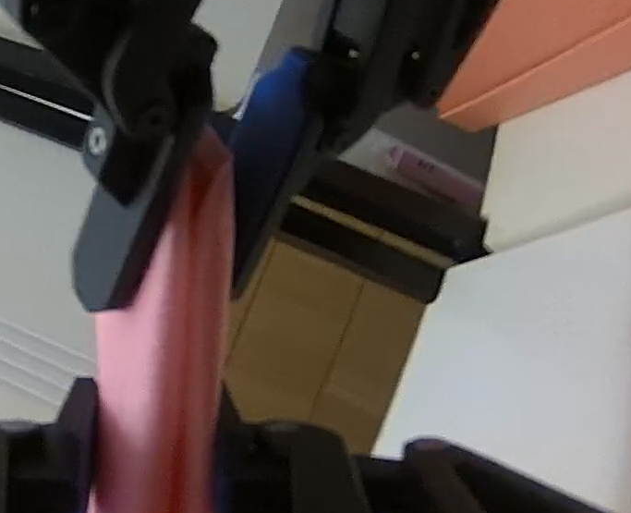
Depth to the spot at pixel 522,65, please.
15.2 inches
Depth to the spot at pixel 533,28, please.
13.4 inches
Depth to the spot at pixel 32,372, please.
16.8 inches
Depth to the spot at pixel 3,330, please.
16.8 inches
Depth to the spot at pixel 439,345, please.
17.1 inches
